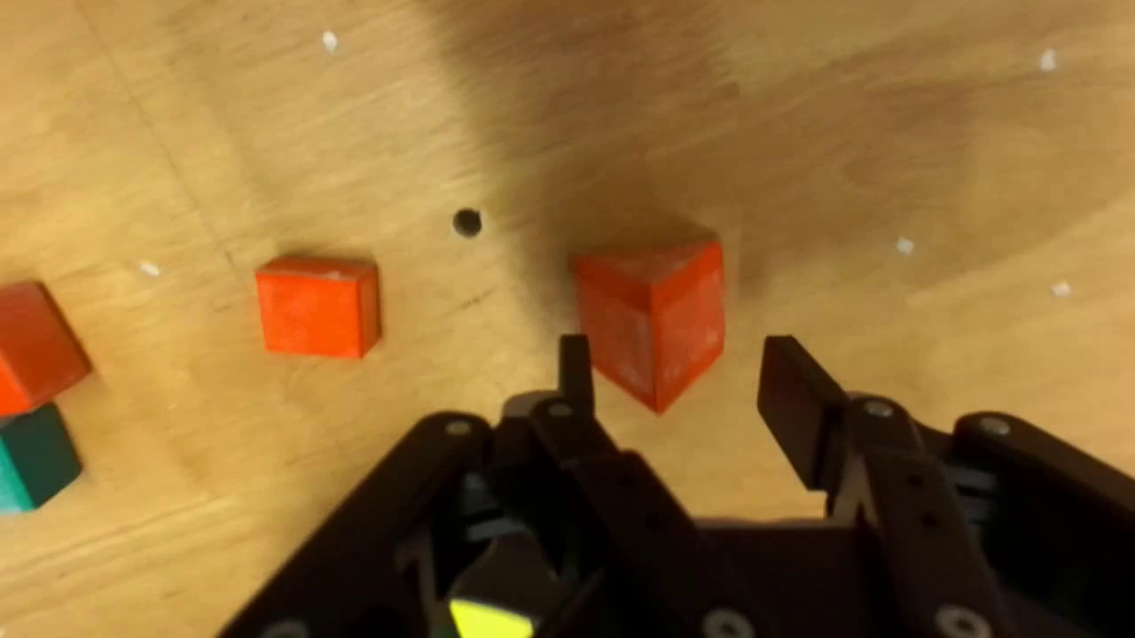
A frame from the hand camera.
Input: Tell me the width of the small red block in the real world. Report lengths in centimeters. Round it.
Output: about 4 cm
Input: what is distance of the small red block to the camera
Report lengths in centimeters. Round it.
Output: about 20 cm
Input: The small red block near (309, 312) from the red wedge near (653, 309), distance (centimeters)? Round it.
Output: about 11 cm
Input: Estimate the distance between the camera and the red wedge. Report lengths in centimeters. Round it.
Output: about 17 cm
